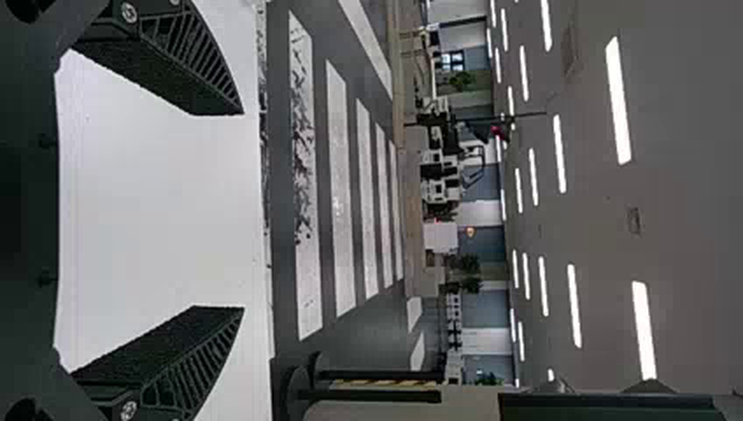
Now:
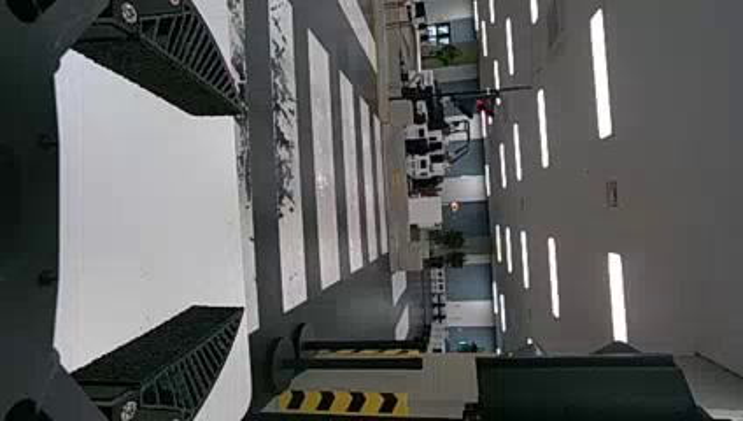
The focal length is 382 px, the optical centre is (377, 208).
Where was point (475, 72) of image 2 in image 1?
[489, 99]
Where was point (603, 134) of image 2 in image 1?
[622, 160]
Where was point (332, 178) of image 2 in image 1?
[348, 204]
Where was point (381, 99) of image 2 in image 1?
[396, 125]
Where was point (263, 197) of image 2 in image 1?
[281, 224]
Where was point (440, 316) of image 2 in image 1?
[456, 344]
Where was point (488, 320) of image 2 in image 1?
[505, 348]
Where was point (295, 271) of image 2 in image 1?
[311, 298]
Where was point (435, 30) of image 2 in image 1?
[449, 58]
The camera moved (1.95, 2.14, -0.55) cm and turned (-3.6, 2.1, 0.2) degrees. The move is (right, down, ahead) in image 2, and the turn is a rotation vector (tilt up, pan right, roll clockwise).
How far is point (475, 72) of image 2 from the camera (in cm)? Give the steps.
Same point in image 1: (489, 99)
Lens distortion: small
Corrected for the turn = (489, 99) rotated by (3.6, -2.1, -0.2) degrees = (476, 73)
Shift in x = 476 − 475 = 1 px, too small to triangulate
Estimated depth ≈ 1319.1 cm
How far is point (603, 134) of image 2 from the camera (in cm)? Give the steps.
Same point in image 1: (622, 160)
Lens distortion: small
Corrected for the turn = (622, 160) rotated by (3.6, -2.1, -0.2) degrees = (605, 136)
Shift in x = 605 − 603 = 2 px, too small to triangulate
Estimated depth ≈ 379.3 cm
